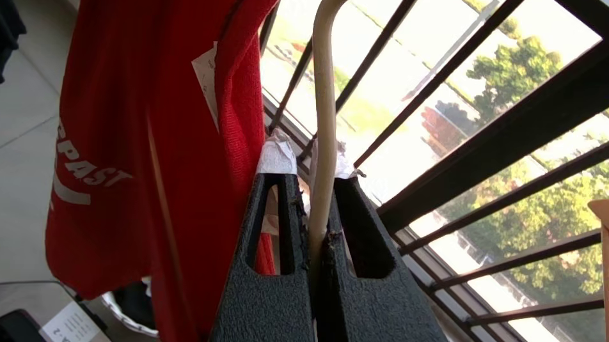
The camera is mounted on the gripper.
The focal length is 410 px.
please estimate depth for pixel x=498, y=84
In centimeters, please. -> I'd say 73.1 centimeters.
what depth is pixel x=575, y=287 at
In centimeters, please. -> I'd estimate 86.3 centimeters.
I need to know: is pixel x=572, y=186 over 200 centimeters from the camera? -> no
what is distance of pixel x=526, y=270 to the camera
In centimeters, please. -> It's 91.3 centimeters away.
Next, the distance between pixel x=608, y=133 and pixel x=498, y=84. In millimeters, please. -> Straight line: 173 millimeters.
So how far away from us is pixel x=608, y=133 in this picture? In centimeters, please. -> About 65.5 centimeters.
